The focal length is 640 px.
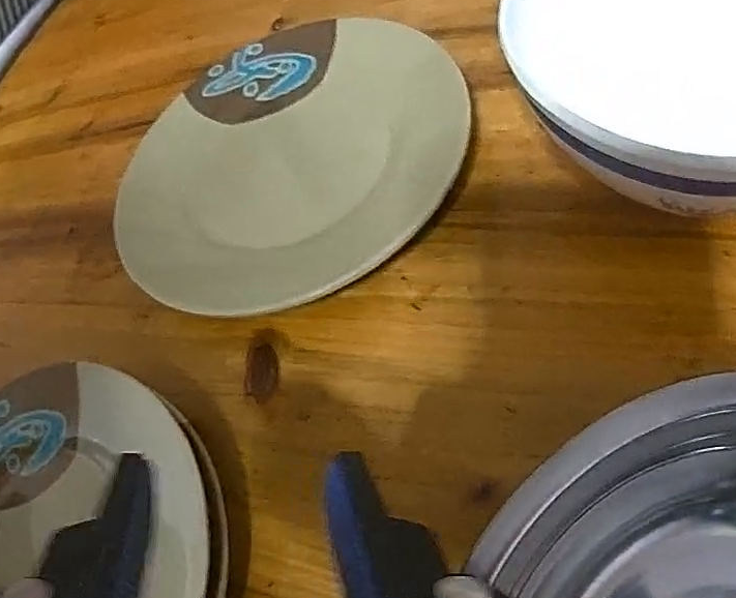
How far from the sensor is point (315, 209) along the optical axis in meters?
0.230

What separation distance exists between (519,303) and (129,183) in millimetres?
170

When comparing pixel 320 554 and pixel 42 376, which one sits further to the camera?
pixel 42 376

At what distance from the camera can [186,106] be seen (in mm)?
274

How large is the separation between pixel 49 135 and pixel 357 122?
224mm

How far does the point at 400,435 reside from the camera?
0.604 feet

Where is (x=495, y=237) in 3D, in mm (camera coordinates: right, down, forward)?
(42, -20, 207)

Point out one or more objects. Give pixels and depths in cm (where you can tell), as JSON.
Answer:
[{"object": "round wooden worktop", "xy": [443, 329], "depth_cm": 19.7}, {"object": "white bowl", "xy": [692, 70]}, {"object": "brown-and-blue motif", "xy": [15, 444], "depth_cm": 20.8}]

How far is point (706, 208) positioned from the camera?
142 millimetres

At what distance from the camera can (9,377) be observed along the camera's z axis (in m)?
0.254

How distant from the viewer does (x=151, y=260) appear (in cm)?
23.2

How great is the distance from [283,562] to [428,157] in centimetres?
13.7

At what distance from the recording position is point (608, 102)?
145mm

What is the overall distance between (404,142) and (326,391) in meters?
0.093

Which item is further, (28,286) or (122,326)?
(28,286)

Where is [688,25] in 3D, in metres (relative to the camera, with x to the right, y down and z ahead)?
(0.108, -0.086, 0.174)

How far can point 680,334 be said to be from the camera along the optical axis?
0.169 m
